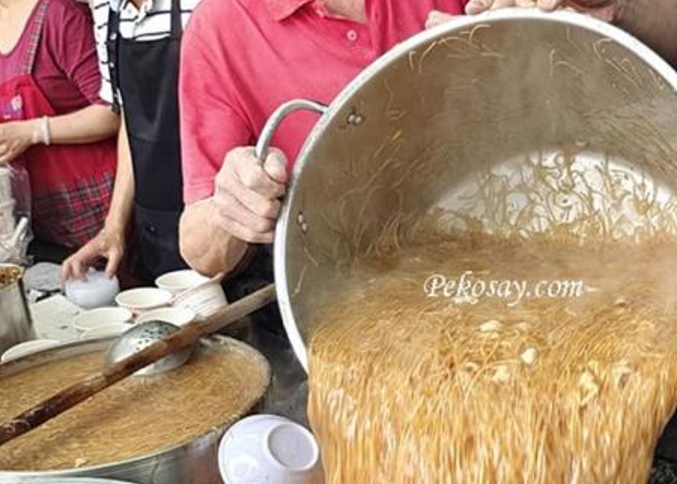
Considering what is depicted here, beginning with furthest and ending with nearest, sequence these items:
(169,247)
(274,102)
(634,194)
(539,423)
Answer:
(169,247), (274,102), (634,194), (539,423)

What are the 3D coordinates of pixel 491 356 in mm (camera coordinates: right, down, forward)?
(236, 177, 1603)

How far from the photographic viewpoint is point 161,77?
3234 mm

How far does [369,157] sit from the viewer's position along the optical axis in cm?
177

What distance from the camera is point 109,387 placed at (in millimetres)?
2344

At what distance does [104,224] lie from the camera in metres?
3.83

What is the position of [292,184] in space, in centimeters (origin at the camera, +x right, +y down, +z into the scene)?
(-7, -9, 161)

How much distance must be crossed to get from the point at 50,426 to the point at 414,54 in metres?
1.24

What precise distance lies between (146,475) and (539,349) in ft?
2.64

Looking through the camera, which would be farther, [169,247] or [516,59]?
[169,247]

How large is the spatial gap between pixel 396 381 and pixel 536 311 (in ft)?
0.94

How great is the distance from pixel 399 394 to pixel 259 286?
1.45 meters

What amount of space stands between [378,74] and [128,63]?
182 cm

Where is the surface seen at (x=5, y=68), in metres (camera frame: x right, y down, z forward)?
(-1.22, -0.63, 4.05)

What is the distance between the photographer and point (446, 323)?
5.58ft

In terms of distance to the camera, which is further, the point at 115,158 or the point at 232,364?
the point at 115,158

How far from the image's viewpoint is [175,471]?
198cm

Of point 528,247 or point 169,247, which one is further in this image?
point 169,247

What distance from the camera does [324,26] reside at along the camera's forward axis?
2195mm

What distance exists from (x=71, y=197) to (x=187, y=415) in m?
1.91

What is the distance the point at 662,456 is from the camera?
4165mm

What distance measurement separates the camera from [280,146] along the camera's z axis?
217 cm

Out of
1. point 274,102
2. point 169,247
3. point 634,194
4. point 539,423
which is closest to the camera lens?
point 539,423
